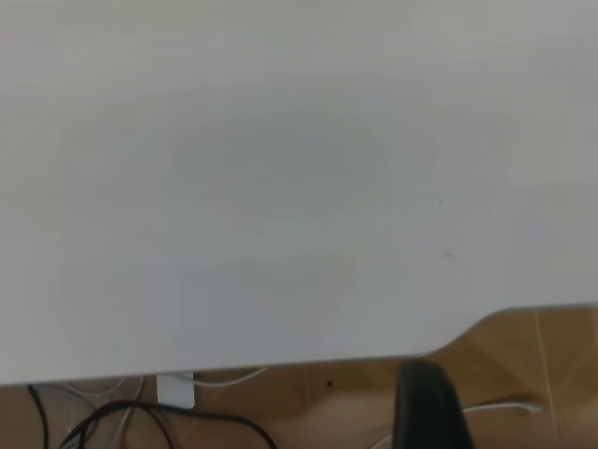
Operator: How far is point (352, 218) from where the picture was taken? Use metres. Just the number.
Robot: 0.456
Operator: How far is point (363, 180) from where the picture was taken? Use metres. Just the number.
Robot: 0.462
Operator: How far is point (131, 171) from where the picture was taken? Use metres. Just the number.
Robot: 0.464
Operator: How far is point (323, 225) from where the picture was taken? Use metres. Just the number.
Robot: 0.454
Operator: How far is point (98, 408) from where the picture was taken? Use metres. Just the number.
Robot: 1.242
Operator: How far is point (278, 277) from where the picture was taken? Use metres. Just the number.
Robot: 0.446
